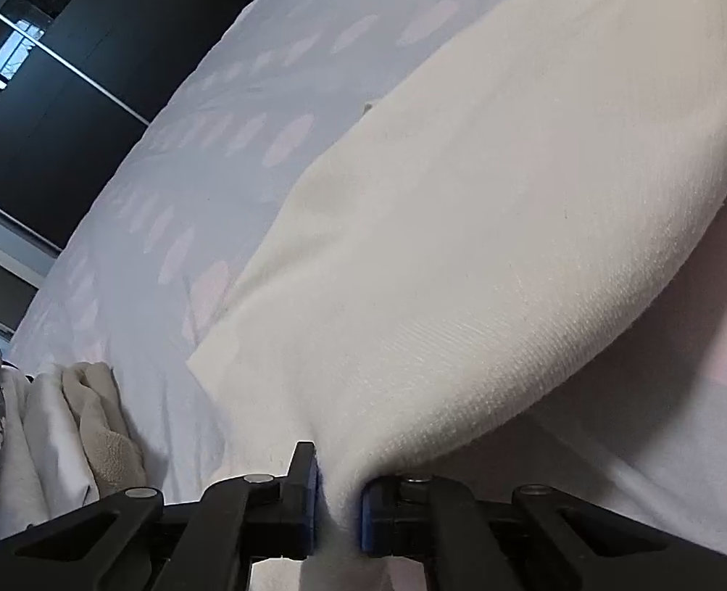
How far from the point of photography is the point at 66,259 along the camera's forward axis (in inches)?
47.40

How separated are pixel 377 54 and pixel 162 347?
35.5 centimetres

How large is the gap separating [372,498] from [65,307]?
986 mm

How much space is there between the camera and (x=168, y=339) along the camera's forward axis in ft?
1.54

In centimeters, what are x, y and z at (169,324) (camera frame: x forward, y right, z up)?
(48.4, -18.0, -2.6)

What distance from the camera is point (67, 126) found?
210.4 centimetres

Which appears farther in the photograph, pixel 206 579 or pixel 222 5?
pixel 222 5

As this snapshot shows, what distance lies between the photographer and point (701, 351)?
16.3 centimetres

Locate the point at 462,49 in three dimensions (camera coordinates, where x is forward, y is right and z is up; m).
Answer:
(0.311, 0.063, 0.154)

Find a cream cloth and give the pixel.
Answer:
(519, 190)

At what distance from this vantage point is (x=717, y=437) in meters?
0.14

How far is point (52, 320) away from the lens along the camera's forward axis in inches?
37.41

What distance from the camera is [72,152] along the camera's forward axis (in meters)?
2.16

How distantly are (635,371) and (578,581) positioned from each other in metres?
0.13

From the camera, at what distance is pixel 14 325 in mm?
3261

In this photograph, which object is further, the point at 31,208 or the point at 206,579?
the point at 31,208

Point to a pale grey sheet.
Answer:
[221,147]

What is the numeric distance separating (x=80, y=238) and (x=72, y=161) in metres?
1.23

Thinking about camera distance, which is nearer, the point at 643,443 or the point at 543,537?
the point at 543,537
